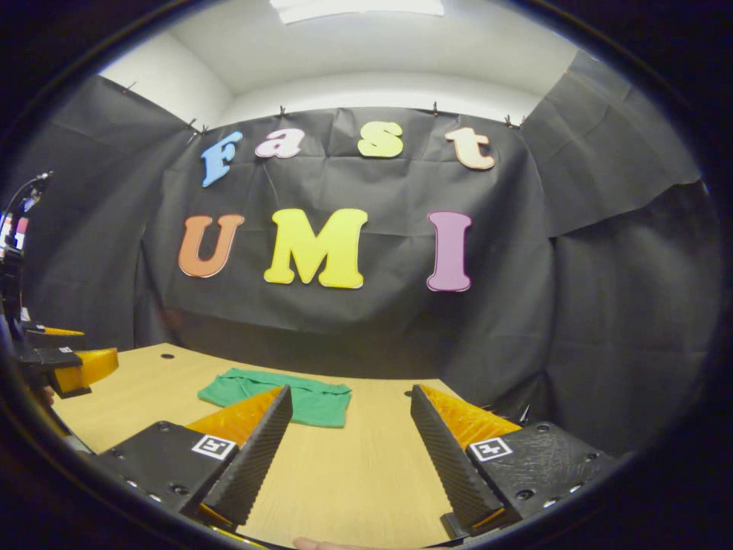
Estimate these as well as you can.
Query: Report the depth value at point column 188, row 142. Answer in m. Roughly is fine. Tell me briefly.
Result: 0.91 m from the camera.
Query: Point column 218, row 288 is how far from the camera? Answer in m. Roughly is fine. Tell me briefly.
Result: Around 0.79 m.
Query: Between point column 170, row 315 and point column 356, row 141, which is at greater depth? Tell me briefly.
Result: I think point column 356, row 141.
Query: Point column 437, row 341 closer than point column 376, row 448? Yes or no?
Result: no
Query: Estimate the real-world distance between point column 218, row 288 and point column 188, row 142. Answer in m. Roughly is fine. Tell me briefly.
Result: Somewhere around 1.05 m.
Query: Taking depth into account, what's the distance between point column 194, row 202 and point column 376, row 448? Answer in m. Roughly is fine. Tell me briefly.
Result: ~1.25 m
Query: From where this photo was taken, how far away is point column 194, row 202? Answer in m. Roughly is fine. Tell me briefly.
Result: Maybe 0.88 m.
